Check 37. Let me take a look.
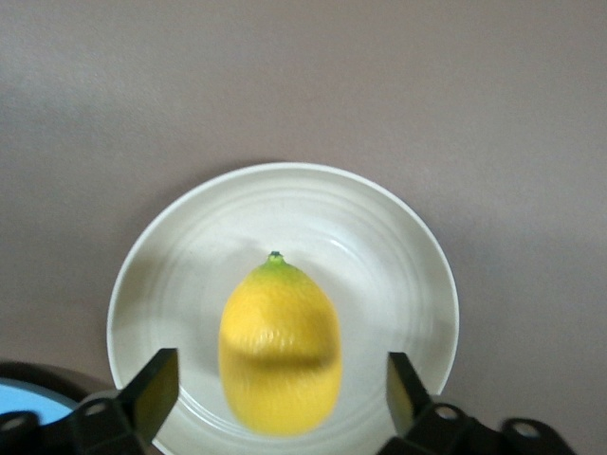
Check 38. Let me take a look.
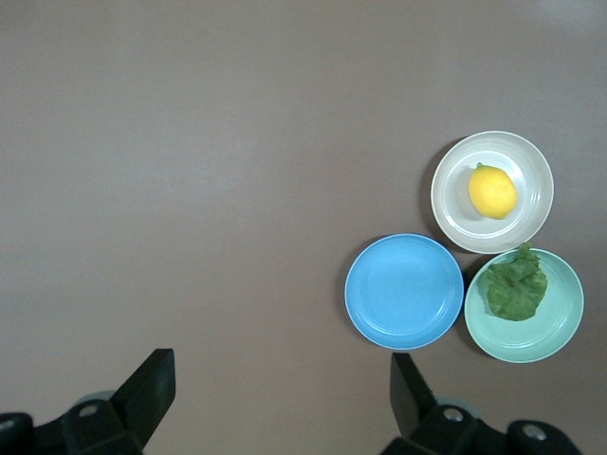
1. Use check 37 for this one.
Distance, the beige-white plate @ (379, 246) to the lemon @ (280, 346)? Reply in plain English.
Between the beige-white plate @ (379, 246) and the lemon @ (280, 346), the distance is 87 millimeters.
